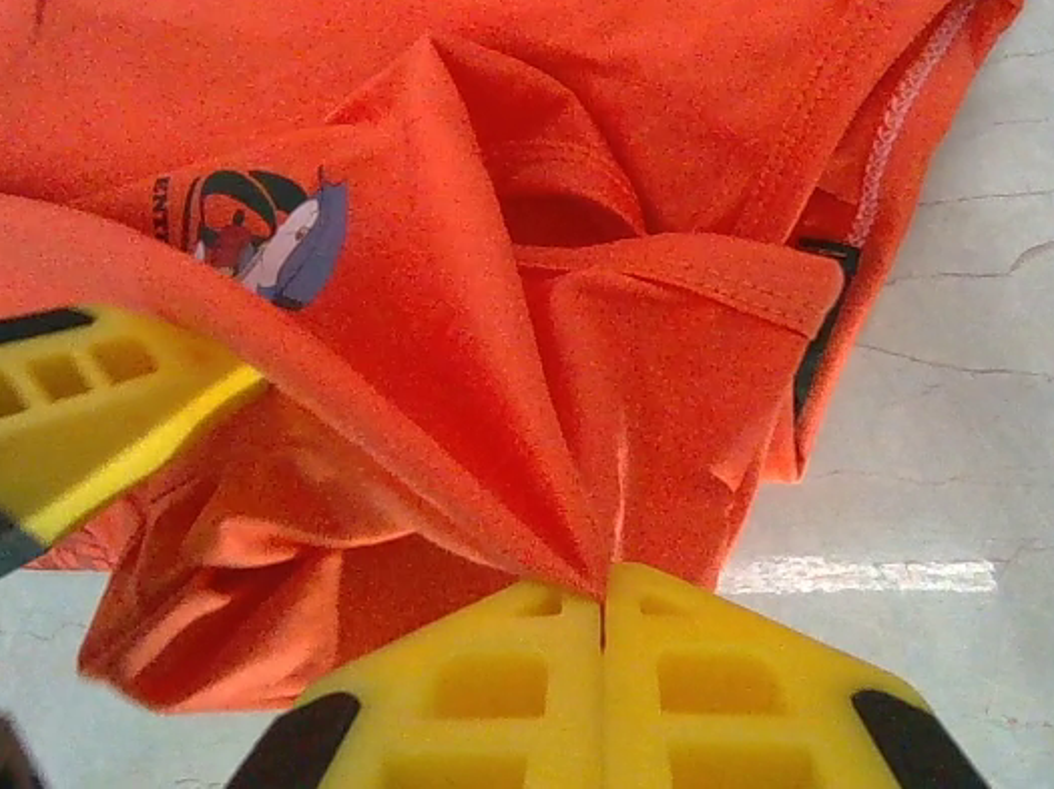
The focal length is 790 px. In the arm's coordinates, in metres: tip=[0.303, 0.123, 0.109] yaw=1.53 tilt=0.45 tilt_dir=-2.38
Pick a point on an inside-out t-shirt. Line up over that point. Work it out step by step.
Inside-out t-shirt: at (561, 67)
Where the gripper would land: (684, 480)
Gap right in the picture: about -0.039 m
Gap up in the picture: about 0.075 m
Picture right, in the arm's axes = (cos(yaw), sin(yaw)) = (cos(1.53), sin(1.53)) = (0.041, 0.999)
Picture up, in the arm's axes = (-sin(yaw), cos(yaw)) = (-0.999, 0.041)
Move = gap right * picture right + gap up * picture up = -0.039 * (0.041, 0.999) + 0.075 * (-0.999, 0.041) = (-0.077, -0.036) m
Target = tip + move = (0.303, 0.123) + (-0.077, -0.036) = (0.226, 0.087) m
Distance to move = sqrt((-0.077)^2 + (-0.036)^2) = 0.085 m
Lined up before the move (within 0.02 m)? 0.085 >= 0.02, so no
